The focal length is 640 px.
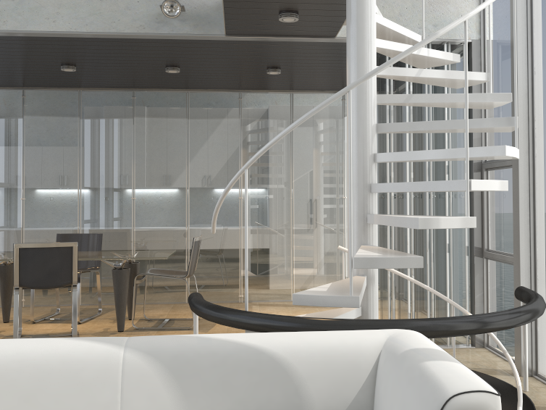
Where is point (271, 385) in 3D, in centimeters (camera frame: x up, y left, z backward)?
(-74, 1, -265)

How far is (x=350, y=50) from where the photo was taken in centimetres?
421

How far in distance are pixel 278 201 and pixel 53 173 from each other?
2.81m

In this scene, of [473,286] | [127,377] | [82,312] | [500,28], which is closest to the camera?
[127,377]

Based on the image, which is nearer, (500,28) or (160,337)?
(160,337)

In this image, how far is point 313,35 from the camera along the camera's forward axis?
17.8ft

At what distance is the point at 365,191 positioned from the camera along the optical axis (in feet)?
13.7

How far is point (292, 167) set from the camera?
8.26m

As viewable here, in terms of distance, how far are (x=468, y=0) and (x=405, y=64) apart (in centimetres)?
80

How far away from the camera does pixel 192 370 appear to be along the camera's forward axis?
2647 mm

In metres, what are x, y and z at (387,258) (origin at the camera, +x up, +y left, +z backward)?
(-0.28, -0.58, -3.28)

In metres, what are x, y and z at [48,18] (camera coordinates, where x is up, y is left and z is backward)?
(1.54, 1.86, -5.34)

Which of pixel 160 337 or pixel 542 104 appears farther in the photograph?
pixel 542 104

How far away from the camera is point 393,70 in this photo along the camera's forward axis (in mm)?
4324

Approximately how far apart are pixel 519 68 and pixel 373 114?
1.30m

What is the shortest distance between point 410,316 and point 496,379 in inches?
44.1

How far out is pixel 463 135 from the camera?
221 inches

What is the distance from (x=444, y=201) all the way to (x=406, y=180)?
1.29 feet

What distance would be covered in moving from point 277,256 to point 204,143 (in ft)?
5.62

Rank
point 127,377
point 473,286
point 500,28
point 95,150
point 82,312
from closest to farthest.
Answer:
point 127,377, point 500,28, point 473,286, point 82,312, point 95,150

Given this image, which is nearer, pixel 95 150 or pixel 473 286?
pixel 473 286

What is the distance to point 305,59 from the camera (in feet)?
20.9

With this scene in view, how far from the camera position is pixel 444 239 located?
561cm
